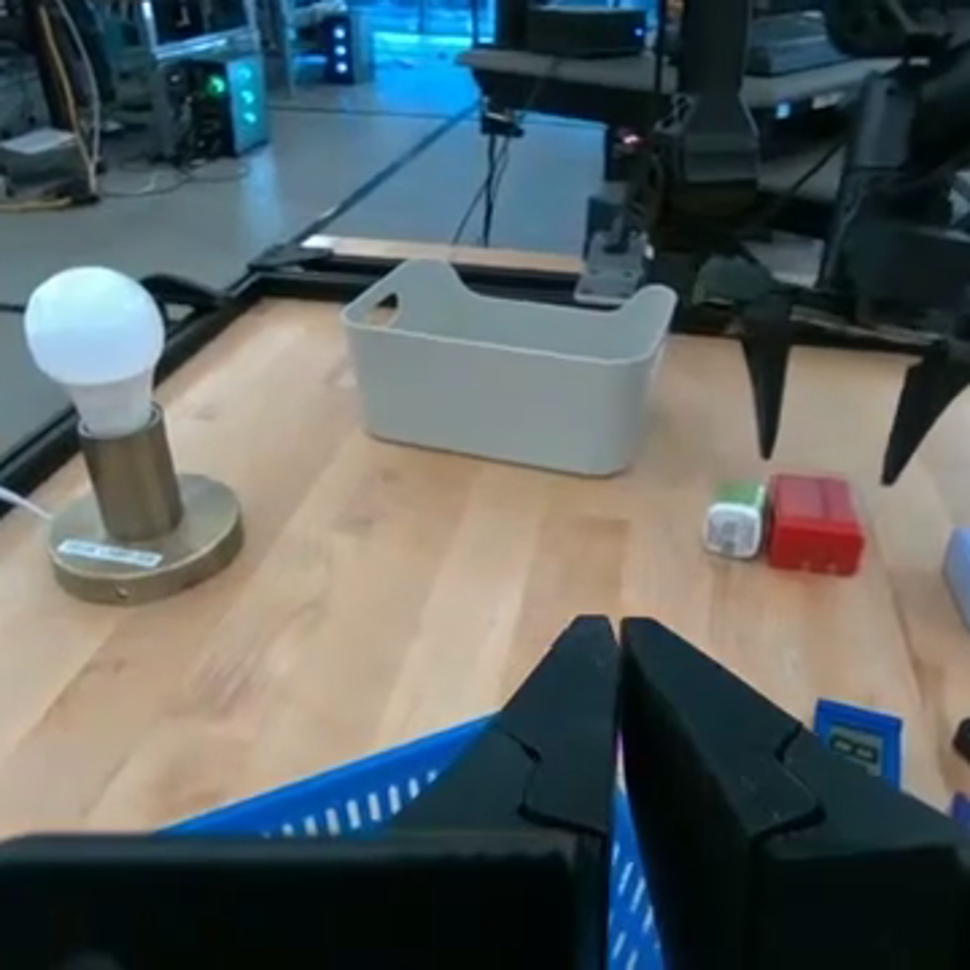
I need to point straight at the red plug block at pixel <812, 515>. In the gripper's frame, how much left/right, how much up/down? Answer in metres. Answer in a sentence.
The in-plane displacement from the gripper axis to the red plug block at pixel <812, 515> amounts to 0.139 m right and 0.114 m down.
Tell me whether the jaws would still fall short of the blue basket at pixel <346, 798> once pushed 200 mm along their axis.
No
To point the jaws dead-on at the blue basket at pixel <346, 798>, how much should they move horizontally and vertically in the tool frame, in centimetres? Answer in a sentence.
The sideways and vertical offset from the gripper's axis to the blue basket at pixel <346, 798> is 7.1 cm left and 13.6 cm down.
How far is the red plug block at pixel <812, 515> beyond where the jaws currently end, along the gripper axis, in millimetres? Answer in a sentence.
The gripper's remaining advance to be level with the red plug block at pixel <812, 515> is 336 mm.
